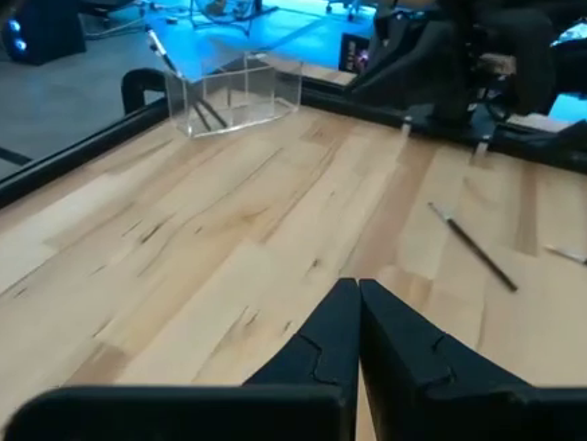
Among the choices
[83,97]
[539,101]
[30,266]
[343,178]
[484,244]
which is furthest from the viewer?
[83,97]

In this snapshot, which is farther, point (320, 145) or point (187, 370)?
point (320, 145)

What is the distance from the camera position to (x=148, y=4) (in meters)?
4.181

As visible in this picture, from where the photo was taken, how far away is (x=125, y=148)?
0.540 metres

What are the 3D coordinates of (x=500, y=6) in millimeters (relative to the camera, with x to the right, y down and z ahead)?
(144, -149, 293)

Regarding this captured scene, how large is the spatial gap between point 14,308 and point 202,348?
0.486 feet

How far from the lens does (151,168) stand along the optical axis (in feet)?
1.660

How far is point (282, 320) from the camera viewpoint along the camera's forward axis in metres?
0.338

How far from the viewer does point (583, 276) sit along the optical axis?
0.390m

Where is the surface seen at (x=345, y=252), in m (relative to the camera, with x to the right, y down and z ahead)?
(0.050, 0.030, 0.405)

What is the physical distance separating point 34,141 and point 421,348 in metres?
2.571

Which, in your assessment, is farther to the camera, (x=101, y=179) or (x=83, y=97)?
(x=83, y=97)

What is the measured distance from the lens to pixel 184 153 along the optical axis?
1.769 feet

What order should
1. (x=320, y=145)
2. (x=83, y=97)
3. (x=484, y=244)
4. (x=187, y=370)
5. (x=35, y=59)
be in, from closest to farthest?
(x=187, y=370) → (x=484, y=244) → (x=320, y=145) → (x=83, y=97) → (x=35, y=59)

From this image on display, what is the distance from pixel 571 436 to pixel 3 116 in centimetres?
295.6

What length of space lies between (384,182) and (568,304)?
0.230 meters

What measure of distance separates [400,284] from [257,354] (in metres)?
0.140

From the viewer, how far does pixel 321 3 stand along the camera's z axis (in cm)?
412.6

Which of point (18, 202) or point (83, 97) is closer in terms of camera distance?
point (18, 202)

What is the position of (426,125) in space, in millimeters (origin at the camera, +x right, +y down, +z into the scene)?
(188, -133, 603)

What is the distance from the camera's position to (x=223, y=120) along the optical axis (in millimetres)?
587

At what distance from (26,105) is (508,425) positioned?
9.948 feet

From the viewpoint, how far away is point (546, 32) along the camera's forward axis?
0.242m
